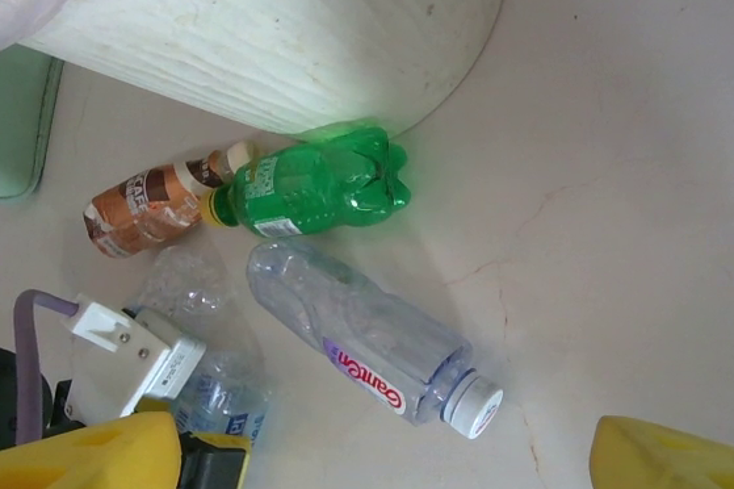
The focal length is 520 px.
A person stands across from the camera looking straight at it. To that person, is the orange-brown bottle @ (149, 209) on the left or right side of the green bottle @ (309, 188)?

Right.

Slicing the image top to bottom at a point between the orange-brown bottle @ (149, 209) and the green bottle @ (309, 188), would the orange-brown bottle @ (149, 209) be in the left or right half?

Left.

